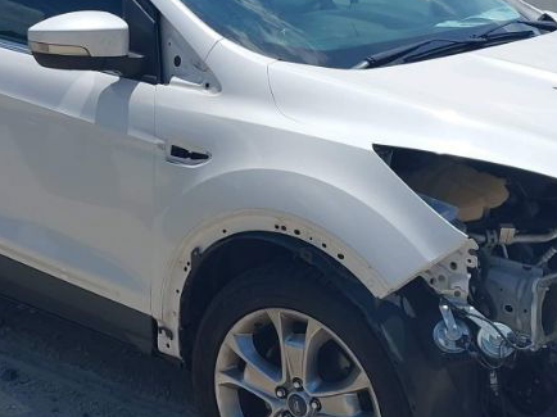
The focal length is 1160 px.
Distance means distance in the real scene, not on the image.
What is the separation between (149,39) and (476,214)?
1.24 metres

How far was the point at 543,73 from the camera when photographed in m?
3.92

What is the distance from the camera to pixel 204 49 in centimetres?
378

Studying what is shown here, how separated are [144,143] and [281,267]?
0.67m

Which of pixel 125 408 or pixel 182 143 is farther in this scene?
pixel 125 408

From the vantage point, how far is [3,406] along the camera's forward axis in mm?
4647

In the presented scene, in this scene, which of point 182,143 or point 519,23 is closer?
point 182,143

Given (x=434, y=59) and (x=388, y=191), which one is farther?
(x=434, y=59)

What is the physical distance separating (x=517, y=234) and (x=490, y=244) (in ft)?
0.29

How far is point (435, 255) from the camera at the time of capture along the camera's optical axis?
3.21 metres

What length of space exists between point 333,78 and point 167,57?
598mm

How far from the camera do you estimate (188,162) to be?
3.73 meters

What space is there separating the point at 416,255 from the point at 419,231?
7cm

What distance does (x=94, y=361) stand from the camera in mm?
5035

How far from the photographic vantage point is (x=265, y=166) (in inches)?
139

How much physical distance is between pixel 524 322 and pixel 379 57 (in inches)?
40.7

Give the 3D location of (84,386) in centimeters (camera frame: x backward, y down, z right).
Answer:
(-479, 74, -80)

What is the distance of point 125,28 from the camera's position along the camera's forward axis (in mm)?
3778

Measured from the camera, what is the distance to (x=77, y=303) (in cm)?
425

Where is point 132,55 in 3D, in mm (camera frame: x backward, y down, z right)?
(-3859, -511, -488)

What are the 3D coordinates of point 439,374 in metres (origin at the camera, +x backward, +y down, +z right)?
(-3.32, 0.47, 0.46)
